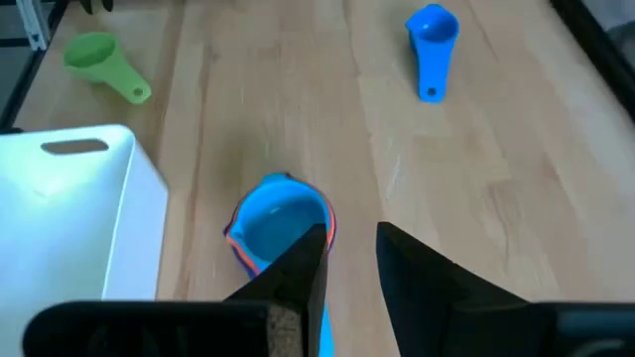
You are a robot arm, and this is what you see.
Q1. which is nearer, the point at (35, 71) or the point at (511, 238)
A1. In the depth comparison of the point at (35, 71) and the point at (511, 238), the closer one is the point at (511, 238).

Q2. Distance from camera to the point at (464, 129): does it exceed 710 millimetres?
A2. no

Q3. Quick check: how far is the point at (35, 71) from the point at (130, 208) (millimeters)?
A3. The straight-line distance between the point at (35, 71) and the point at (130, 208) is 334 millimetres.

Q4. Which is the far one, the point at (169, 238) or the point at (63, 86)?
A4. Comparing the point at (63, 86) and the point at (169, 238), the more distant object is the point at (63, 86).

